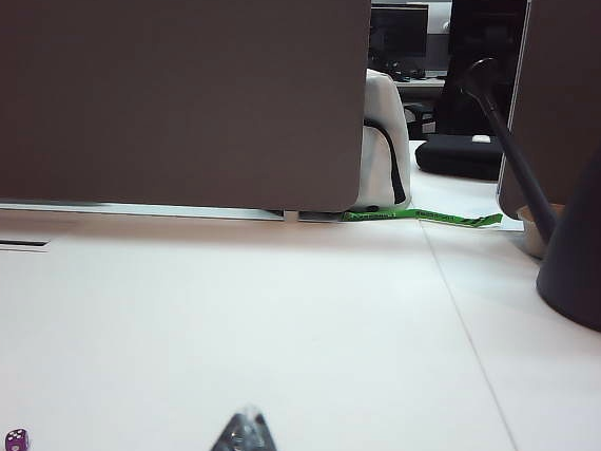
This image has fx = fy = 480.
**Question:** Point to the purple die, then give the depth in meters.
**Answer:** [17, 443], 0.313 m

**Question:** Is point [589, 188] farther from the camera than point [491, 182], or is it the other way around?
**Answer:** point [491, 182]

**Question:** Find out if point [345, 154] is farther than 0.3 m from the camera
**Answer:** yes

